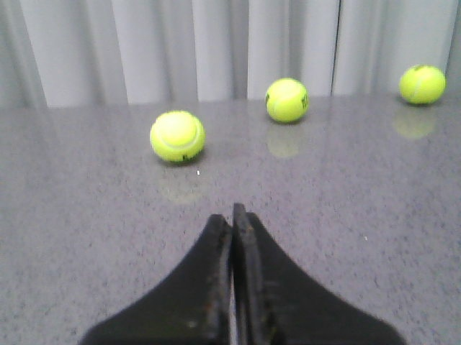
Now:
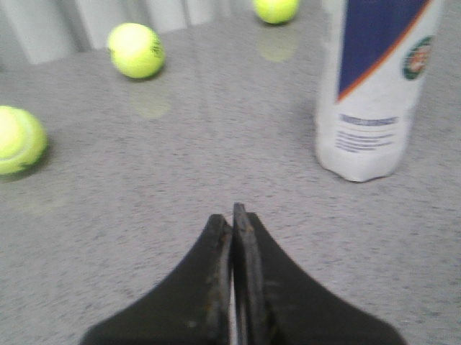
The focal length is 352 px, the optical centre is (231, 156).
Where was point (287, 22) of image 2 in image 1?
[428, 105]
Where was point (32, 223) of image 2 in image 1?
[181, 197]
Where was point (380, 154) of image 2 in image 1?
out of view
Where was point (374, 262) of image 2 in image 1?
out of view
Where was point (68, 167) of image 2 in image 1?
[213, 169]
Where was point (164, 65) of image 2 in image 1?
[303, 118]
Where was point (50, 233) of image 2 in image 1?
[193, 207]
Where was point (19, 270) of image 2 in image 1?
[167, 223]
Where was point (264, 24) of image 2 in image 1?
[404, 103]
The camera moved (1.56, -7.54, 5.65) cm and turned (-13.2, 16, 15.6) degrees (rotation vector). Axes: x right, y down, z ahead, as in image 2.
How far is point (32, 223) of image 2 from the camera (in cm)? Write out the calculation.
Same point in image 1: (181, 197)
Lens distortion: small
Without the rotation = (181, 197) rotated by (13.2, -16, -15.6) degrees = (78, 143)
Disparity in y = 143 - 223 = -80 px
Pixels from centre = 143 - 156 = -13 px
Depth = (focal length * move down - pixels from centre * move ahead) / disparity = (352 * (-7.54) - (-13) * 5.65) / (-80) = (-2654.08 - (-73.45)) / (-80) = -2580.63 / (-80) = 32.3 cm
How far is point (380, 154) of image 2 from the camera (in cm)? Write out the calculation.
Same point in image 1: out of view, so can't triangulate
Depth by eye ~ 28.9 cm
